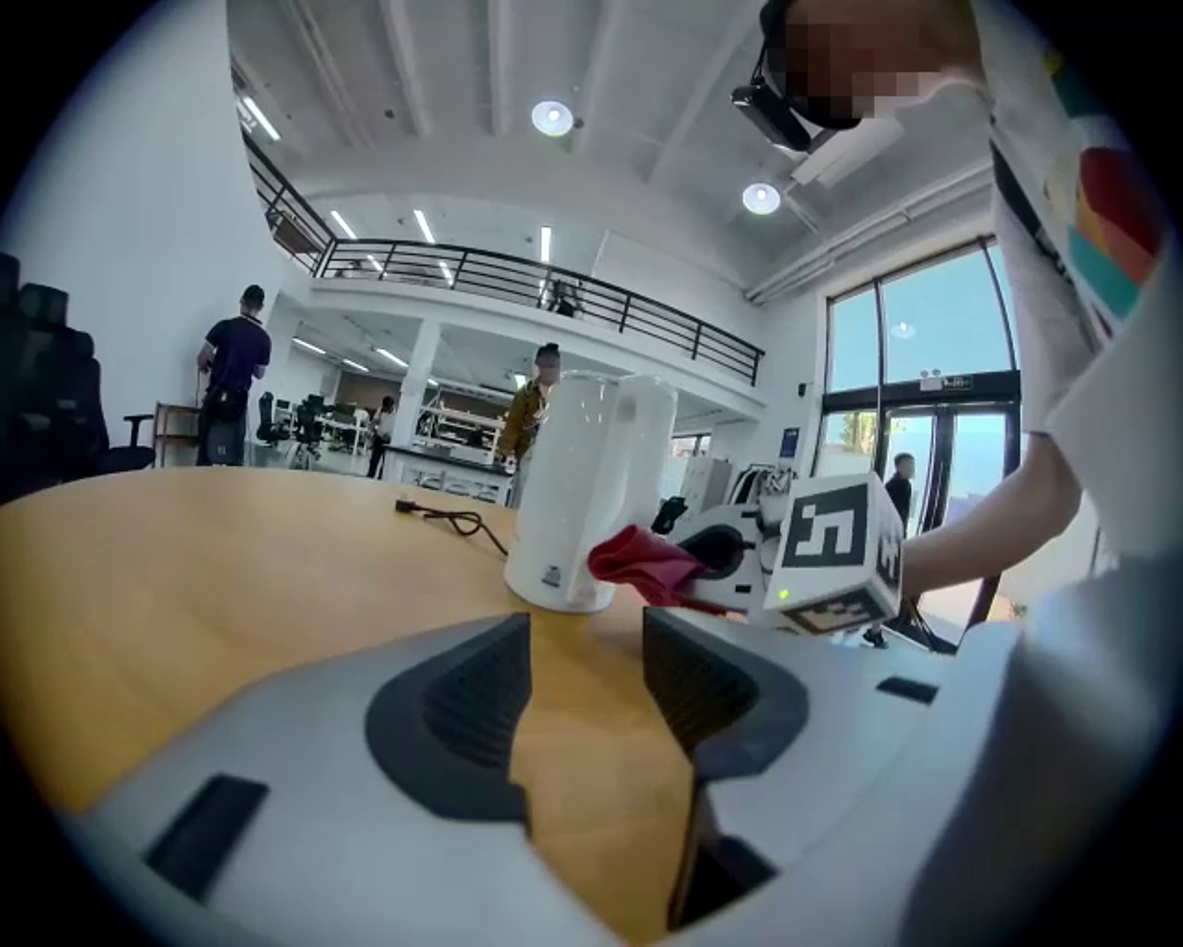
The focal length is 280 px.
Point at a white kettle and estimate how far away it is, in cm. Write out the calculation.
Pixel: (601, 448)
Opposite edges: (566, 610), (617, 379)
Size in pixels = sqrt((617 - 566)**2 + (610 - 379)**2) = 237 px
Actual size ~ 25.6 cm
Depth = focal length * actual size / size in pixels = 280 * 25.6 / 237 = 30.2 cm
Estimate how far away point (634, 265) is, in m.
4.02
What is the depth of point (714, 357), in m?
4.46
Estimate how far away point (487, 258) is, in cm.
354.1
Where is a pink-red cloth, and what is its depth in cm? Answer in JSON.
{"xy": [642, 561], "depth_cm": 22.7}
